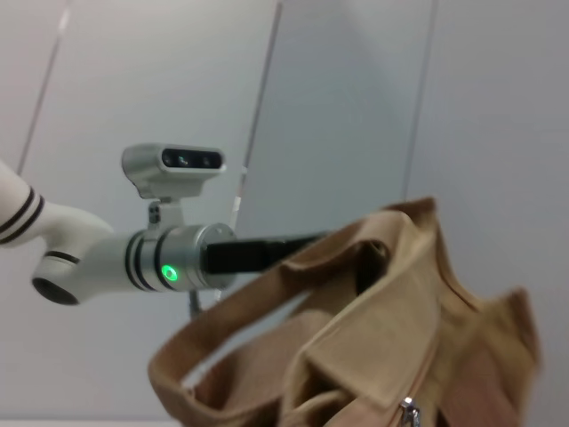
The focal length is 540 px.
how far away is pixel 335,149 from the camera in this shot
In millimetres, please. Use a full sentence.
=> Pixel 335,149 has a depth from the camera of 919 millimetres.
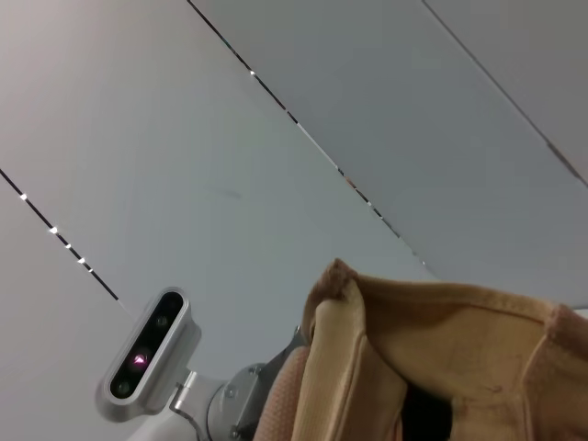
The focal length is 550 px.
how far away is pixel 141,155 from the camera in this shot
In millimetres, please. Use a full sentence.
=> Pixel 141,155 has a depth from the camera of 861 millimetres.
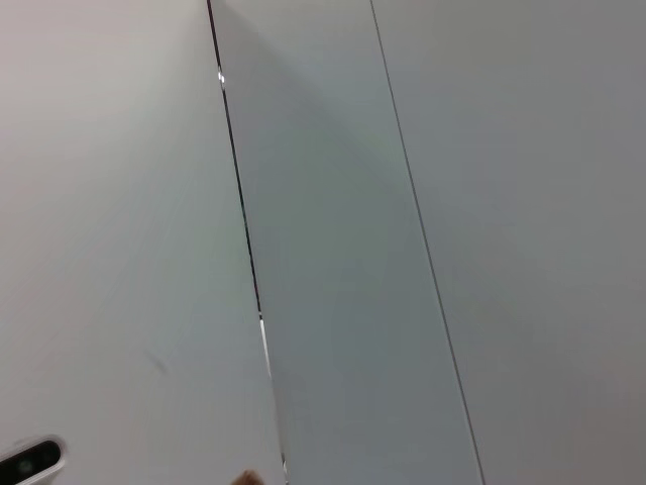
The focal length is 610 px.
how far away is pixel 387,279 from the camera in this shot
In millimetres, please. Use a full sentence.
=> Pixel 387,279 has a depth from the camera of 695 millimetres.
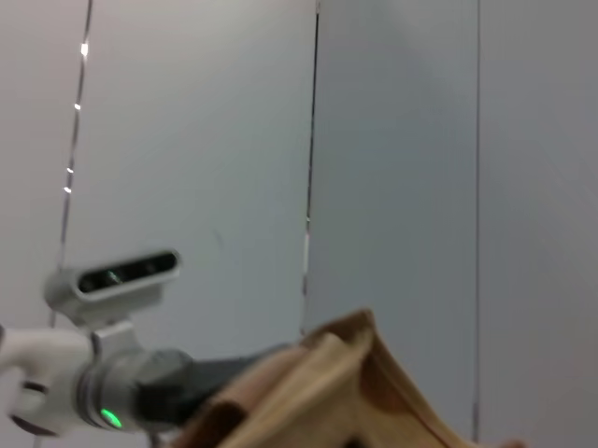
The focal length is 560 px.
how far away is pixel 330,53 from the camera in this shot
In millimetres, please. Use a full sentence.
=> Pixel 330,53 has a depth from the camera of 1003 millimetres.
